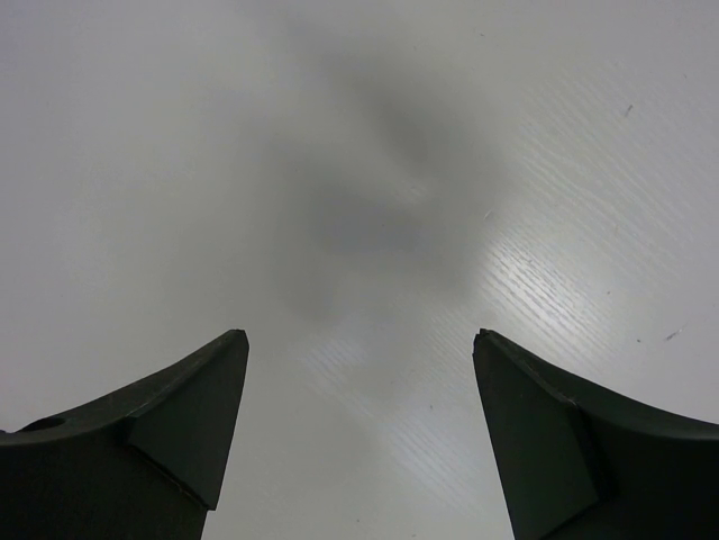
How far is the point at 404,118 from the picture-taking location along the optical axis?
26.1cm

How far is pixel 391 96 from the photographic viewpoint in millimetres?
260

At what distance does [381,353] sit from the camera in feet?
0.961

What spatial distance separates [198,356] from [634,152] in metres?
0.250

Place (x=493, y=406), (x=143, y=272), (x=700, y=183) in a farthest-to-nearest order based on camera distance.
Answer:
(x=143, y=272) → (x=700, y=183) → (x=493, y=406)

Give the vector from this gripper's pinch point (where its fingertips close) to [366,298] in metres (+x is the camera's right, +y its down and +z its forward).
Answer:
(0.002, -0.007, 0.138)

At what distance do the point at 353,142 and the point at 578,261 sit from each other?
0.152m

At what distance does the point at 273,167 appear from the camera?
28.0 centimetres

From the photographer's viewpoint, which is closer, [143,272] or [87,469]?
[87,469]

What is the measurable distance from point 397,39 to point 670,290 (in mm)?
216

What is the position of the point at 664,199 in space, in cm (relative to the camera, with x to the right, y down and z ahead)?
(16.8, -4.3, 24.7)

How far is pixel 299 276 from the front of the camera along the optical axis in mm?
292

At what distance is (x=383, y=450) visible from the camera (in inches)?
12.10

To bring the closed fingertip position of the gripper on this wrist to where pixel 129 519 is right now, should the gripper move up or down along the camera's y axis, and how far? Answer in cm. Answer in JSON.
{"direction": "down", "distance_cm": 2.0}

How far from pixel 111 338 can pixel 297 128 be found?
20.7 centimetres

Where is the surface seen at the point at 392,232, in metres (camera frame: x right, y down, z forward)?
(0.016, -0.027, 0.276)

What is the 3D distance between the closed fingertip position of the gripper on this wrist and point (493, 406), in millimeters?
48

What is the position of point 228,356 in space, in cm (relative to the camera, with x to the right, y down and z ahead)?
(-4.0, 2.3, 12.9)

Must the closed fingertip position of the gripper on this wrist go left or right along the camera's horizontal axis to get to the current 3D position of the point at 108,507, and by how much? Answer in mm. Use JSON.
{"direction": "left", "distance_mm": 38}

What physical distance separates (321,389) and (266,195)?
0.136 meters

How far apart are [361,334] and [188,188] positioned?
0.492 ft

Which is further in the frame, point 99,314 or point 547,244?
point 99,314

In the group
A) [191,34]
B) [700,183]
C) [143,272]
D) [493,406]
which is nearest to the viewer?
[493,406]

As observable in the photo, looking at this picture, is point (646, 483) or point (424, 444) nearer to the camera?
point (646, 483)

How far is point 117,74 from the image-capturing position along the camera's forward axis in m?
0.284

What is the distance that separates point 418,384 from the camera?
29.3 cm

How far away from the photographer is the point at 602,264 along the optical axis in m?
0.259
